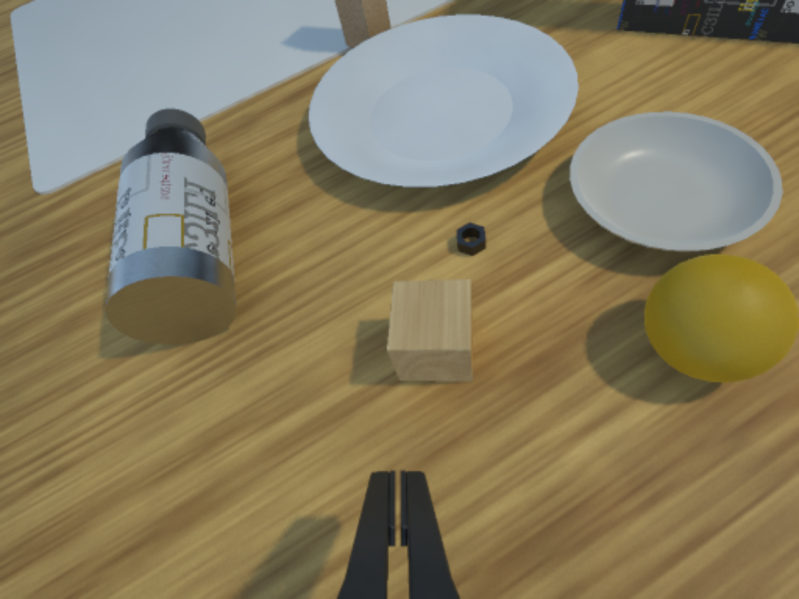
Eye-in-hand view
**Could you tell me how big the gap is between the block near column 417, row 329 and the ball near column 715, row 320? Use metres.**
0.060 m

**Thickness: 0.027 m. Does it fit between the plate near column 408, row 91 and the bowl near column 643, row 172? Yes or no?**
No

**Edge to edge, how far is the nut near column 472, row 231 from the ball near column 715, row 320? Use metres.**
0.070 m

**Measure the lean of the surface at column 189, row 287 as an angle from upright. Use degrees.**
0°

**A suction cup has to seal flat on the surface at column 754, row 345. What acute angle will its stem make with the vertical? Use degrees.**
52°

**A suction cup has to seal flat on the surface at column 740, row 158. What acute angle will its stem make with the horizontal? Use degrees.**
39°

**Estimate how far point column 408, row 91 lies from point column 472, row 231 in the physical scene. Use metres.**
0.115 m

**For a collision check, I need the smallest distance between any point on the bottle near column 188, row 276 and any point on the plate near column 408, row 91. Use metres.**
0.049 m

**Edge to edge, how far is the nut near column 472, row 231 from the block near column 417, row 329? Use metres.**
0.031 m

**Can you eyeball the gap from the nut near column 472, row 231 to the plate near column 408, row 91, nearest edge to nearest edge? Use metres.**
0.018 m

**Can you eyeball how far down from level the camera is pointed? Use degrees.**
57°

